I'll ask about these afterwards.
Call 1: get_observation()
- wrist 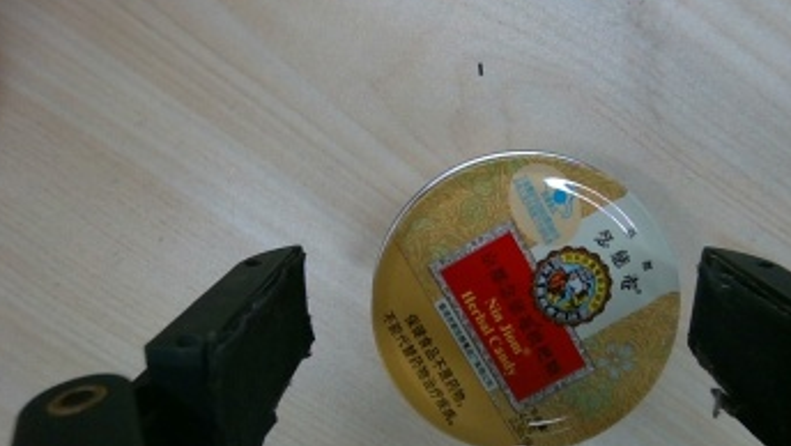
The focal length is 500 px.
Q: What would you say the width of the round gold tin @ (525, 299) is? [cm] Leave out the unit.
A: 6.8
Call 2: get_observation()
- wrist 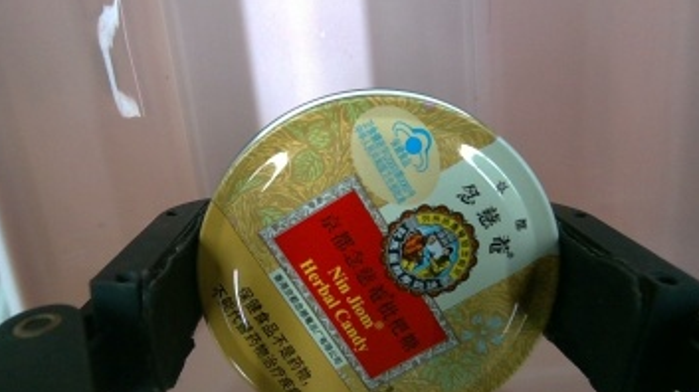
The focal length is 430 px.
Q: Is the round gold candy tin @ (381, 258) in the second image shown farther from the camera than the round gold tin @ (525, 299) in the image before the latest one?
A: no
